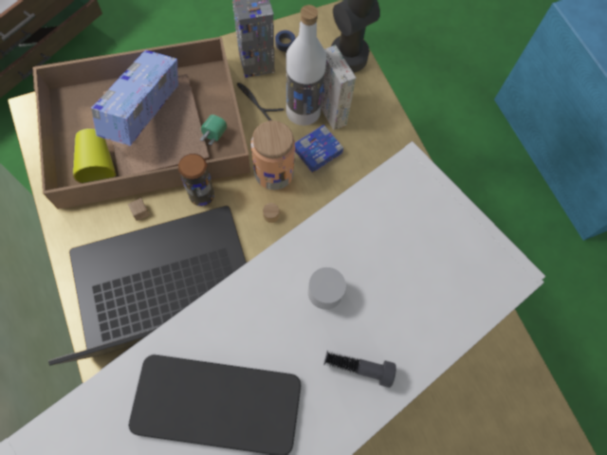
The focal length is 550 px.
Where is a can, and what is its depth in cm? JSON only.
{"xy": [196, 179], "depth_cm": 102.2}
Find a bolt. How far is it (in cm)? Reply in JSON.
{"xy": [363, 368], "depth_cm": 53.1}
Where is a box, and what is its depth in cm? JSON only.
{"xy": [136, 98], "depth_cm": 106.4}
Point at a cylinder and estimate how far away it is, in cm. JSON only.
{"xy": [270, 212], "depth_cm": 110.7}
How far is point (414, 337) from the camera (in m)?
0.563
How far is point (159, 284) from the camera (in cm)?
106.0
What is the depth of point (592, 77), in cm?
155.6
